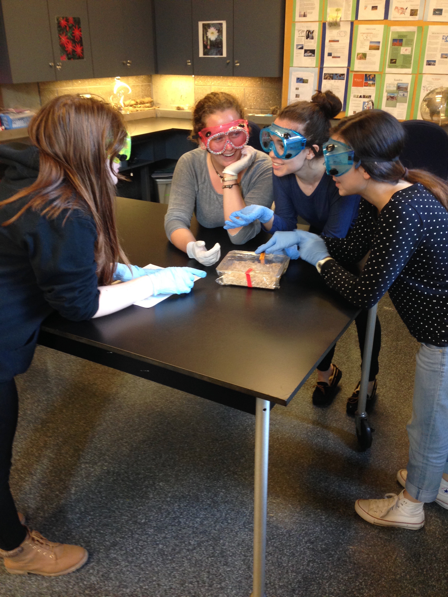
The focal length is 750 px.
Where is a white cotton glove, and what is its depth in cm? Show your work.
Pixel: (203, 252)
Endpoints: (187, 248), (220, 257)
Size in the image = sqrt((220 - 187)^2 + (257 - 248)^2) = 34 px
Physical size ≈ 11.1 cm
Distance = focal length * physical size / size in the image = 750 * 11.1 / 34 = 244.9 cm
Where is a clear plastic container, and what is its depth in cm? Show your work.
Pixel: (252, 269)
Endpoints: (216, 270), (285, 269)
Size in the image = sqrt((285 - 216)^2 + (270 - 269)^2) = 69 px
Physical size ≈ 21.8 cm
Distance = focal length * physical size / size in the image = 750 * 21.8 / 69 = 237.0 cm
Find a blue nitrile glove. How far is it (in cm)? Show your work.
Pixel: (298, 238)
Endpoints: (258, 246), (327, 249)
Size in the image = sqrt((327 - 258)^2 + (249 - 246)^2) = 69 px
Physical size ≈ 22.7 cm
Distance = focal length * physical size / size in the image = 750 * 22.7 / 69 = 246.7 cm
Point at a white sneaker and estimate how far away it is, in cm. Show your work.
Pixel: (392, 511)
Endpoints: (355, 507), (424, 516)
Size in the image = sqrt((424 - 355)^2 + (516 - 507)^2) = 70 px
Physical size ≈ 22.2 cm
Distance = focal length * physical size / size in the image = 750 * 22.2 / 70 = 237.9 cm
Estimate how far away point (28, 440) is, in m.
2.829
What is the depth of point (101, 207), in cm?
205.1
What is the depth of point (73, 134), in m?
1.957
